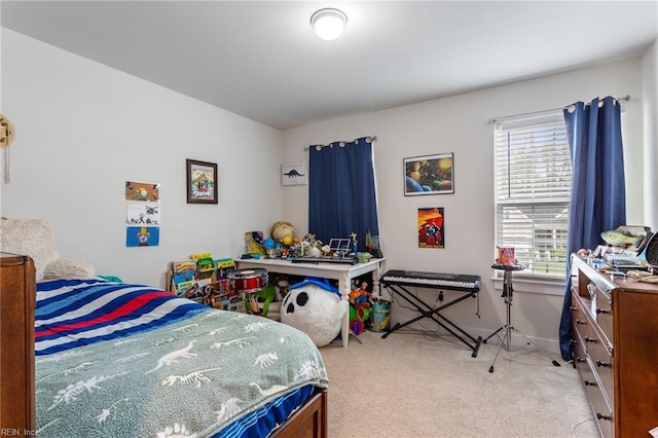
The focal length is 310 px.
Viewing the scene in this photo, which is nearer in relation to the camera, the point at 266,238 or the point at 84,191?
the point at 84,191

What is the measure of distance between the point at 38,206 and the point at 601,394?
11.4 ft

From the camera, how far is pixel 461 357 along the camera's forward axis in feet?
8.44

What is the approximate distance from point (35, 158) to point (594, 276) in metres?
3.43

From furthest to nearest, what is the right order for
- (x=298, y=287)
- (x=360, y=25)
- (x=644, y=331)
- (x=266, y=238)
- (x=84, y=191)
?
(x=266, y=238)
(x=298, y=287)
(x=84, y=191)
(x=360, y=25)
(x=644, y=331)

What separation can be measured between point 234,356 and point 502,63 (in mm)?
2724

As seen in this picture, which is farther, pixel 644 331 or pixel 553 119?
pixel 553 119

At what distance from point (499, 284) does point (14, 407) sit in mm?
3187

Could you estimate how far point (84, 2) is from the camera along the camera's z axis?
171 centimetres

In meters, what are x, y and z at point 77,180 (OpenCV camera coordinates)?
(-1.82, -0.28, 2.23)

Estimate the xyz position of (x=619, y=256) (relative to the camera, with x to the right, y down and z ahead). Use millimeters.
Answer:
(1650, 213, 1749)

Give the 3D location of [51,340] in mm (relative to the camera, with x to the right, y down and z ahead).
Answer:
(-1051, 462, 1168)

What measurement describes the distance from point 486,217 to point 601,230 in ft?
2.70

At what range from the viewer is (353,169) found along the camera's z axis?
139 inches

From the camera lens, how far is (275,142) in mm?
4051

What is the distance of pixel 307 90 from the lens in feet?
9.50

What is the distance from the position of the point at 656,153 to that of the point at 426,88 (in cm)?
172

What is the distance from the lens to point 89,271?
2010 millimetres

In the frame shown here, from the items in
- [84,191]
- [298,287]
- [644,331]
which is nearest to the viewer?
[644,331]

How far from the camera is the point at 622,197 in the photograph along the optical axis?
2.29 meters

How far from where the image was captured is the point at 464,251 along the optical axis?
3020mm

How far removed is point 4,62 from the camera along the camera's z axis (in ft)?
6.29
